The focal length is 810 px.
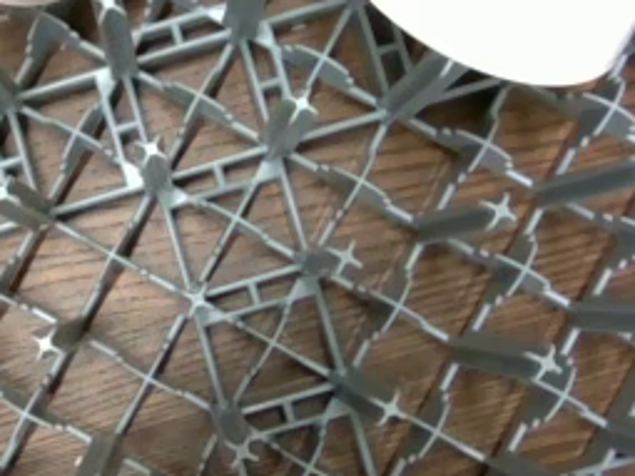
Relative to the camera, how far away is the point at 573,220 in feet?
1.265

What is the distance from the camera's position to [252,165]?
1.177 feet

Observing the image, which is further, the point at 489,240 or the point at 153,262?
the point at 489,240

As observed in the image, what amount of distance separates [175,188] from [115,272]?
0.151ft

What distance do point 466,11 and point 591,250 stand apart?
0.487 ft

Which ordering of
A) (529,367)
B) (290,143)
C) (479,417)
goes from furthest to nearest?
(479,417) > (290,143) > (529,367)

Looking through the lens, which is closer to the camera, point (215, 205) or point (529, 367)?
point (529, 367)

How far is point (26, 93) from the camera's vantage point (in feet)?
1.107

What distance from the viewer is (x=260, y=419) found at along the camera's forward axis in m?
0.351

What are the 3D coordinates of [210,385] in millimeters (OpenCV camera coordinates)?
(-47, 64, 351)

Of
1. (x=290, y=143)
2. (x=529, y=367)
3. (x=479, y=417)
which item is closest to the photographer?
(x=529, y=367)

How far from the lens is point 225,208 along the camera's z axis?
0.357 metres

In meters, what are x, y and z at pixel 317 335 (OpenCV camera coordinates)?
(-0.001, 0.042, 0.360)

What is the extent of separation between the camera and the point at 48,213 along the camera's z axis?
33.2 cm

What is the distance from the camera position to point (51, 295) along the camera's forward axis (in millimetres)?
344

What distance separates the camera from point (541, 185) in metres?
0.365

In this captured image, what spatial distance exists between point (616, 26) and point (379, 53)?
102 millimetres

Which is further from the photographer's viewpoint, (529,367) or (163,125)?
(163,125)

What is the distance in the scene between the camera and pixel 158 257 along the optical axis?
13.86 inches

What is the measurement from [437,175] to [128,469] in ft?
0.613

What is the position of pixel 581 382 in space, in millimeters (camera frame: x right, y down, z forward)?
(112, 64, 384)

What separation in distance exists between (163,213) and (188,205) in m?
0.012

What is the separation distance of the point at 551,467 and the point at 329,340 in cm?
11.2
